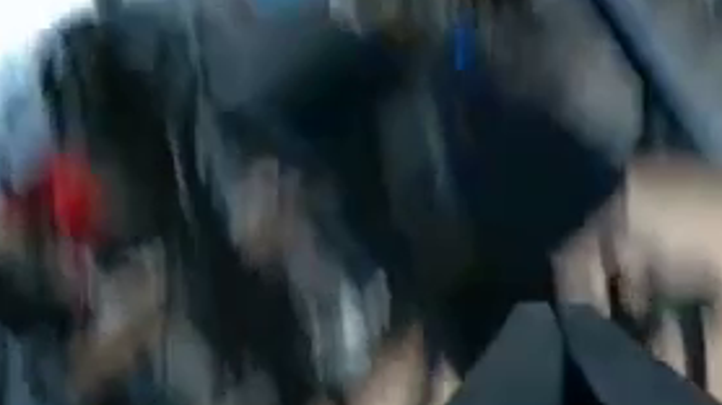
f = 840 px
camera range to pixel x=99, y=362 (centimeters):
217.7
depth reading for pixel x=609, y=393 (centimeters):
7.8
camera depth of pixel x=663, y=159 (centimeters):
75.5
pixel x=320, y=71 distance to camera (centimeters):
33.6
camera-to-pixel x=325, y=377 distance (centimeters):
78.4
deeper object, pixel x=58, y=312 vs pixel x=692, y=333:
pixel x=58, y=312
